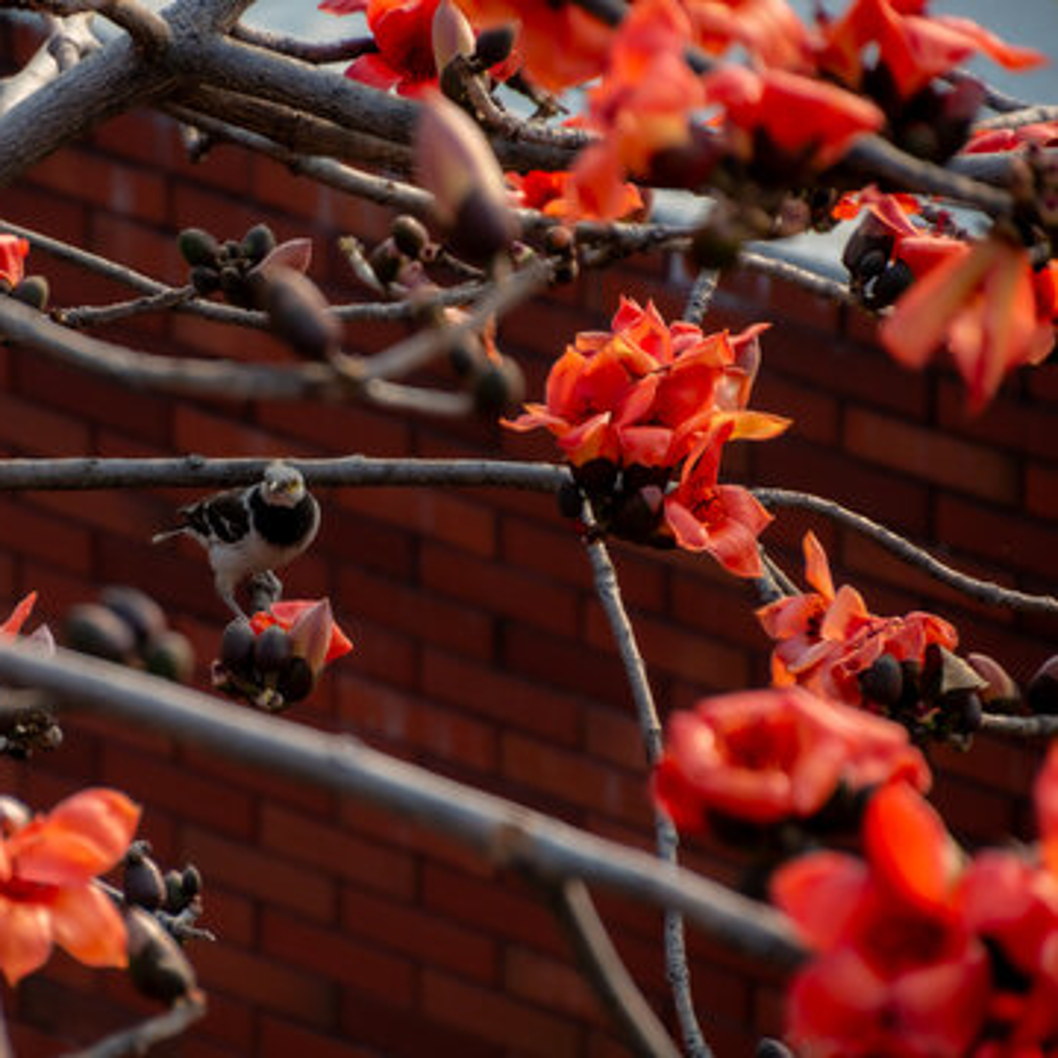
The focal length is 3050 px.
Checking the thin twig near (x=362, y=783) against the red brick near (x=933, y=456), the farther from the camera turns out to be the red brick.
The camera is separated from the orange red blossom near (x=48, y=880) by five feet.
